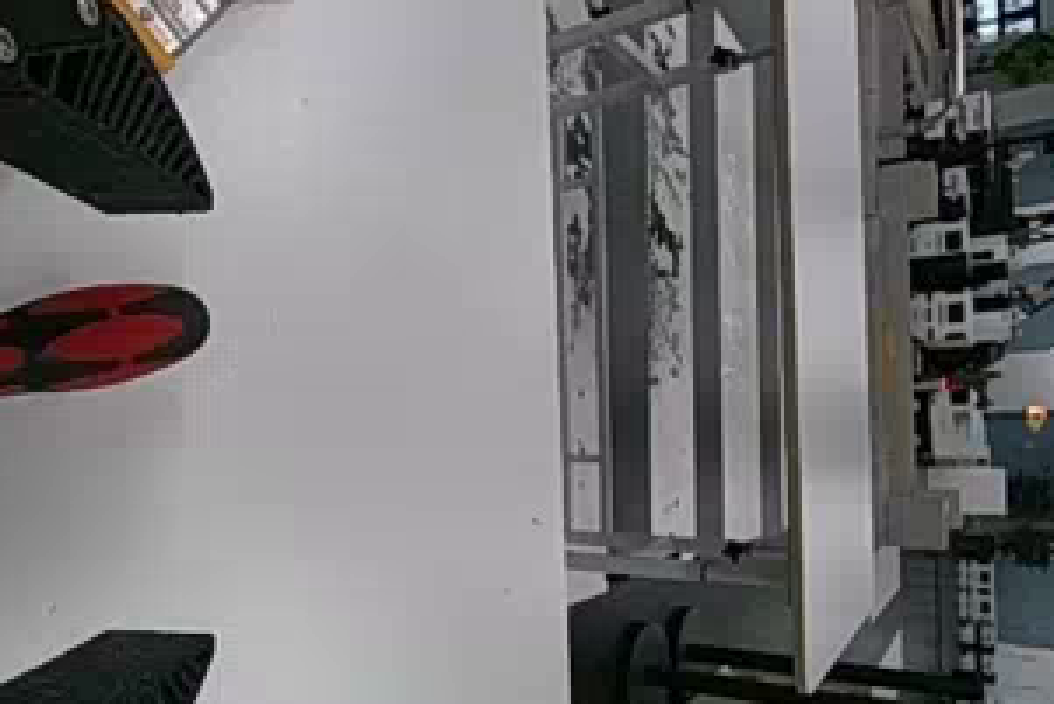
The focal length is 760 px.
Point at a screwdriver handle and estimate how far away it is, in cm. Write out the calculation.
Position in the image: (92, 337)
Edges: (22, 307), (37, 390)
Size in the image = sqrt((37 - 22)^2 + (390 - 307)^2) = 84 px
Physical size ≈ 1.9 cm
Distance = focal length * physical size / size in the image = 760 * 1.9 / 84 = 17.2 cm
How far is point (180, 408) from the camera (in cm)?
25.4
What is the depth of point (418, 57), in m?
0.36
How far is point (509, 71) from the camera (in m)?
0.42
